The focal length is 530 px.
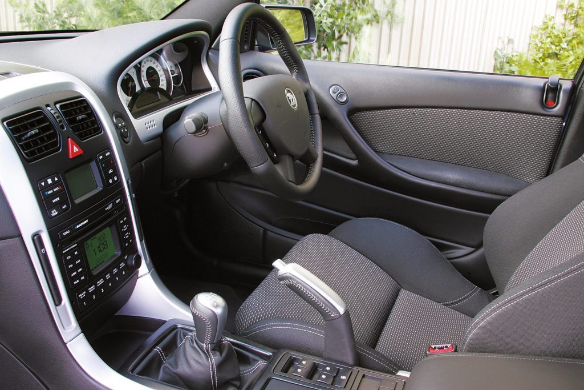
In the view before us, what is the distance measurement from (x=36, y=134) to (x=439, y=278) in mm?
1061

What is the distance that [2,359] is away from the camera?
113 cm

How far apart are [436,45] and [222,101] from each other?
98 cm

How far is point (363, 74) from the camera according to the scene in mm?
1892

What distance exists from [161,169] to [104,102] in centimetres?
35

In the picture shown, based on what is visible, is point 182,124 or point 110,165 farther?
point 182,124

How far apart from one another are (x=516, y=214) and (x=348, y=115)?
79 cm

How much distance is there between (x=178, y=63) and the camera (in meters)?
1.71

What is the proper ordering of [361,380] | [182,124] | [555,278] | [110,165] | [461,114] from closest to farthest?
1. [555,278]
2. [361,380]
3. [110,165]
4. [182,124]
5. [461,114]

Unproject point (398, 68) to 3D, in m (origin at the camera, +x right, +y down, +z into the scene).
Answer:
(0.38, -0.44, 1.87)

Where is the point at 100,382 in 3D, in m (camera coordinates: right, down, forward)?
(-0.39, 0.38, 1.08)

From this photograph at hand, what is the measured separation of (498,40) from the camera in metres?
1.90

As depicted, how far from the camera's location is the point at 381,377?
3.29 feet

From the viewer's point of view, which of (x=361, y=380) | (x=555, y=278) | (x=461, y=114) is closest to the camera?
(x=555, y=278)

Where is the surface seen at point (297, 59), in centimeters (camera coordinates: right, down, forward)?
(2, -39, 150)

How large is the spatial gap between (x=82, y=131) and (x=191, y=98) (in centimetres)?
61

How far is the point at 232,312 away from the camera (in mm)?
1869

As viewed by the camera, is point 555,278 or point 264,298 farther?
point 264,298

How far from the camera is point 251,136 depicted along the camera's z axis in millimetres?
1186

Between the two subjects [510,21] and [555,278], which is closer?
[555,278]

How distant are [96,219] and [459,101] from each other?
4.02 ft

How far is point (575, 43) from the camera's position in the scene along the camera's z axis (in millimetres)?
1761

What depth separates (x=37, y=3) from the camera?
5.07ft
